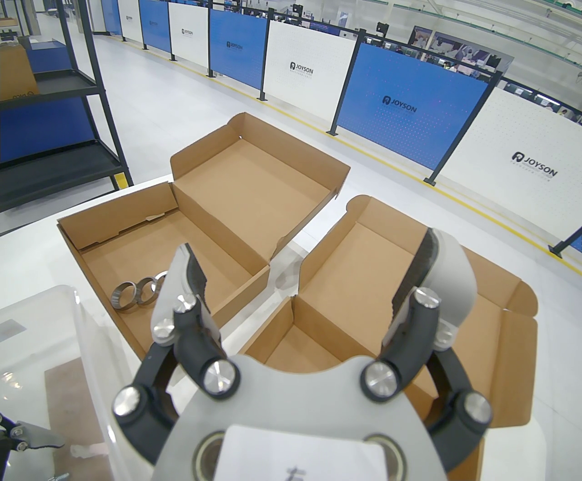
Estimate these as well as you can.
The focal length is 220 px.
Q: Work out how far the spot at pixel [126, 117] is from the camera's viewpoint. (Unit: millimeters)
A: 2357mm
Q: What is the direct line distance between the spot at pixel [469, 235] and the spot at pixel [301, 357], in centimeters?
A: 218.4cm
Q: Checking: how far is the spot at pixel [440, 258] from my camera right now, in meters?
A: 0.082m
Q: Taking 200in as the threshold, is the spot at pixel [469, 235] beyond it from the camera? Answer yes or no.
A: no
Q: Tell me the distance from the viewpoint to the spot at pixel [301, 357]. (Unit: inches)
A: 13.7in
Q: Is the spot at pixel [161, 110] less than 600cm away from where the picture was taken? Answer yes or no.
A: yes
